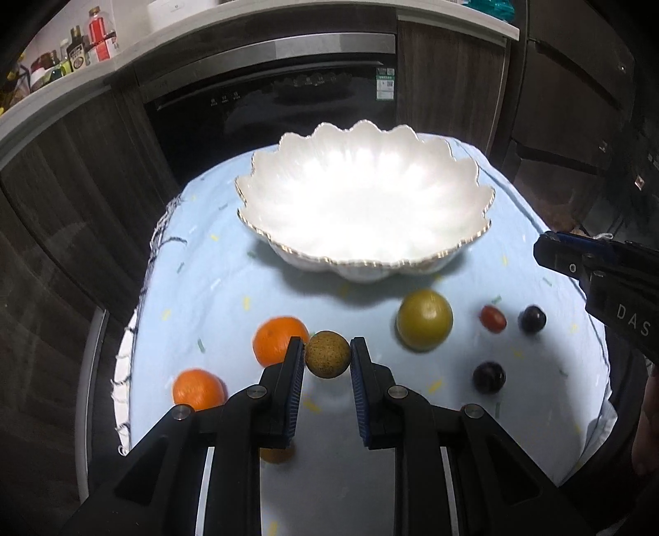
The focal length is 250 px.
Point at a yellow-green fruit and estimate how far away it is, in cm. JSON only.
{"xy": [424, 318], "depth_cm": 17.5}
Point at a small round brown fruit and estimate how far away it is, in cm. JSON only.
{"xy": [328, 353], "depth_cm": 10.4}
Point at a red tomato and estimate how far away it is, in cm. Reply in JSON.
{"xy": [493, 318], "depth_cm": 19.4}
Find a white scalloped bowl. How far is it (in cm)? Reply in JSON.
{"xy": [363, 206], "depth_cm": 30.0}
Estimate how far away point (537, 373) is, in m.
0.166
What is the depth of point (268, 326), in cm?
18.8
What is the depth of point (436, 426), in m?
0.060
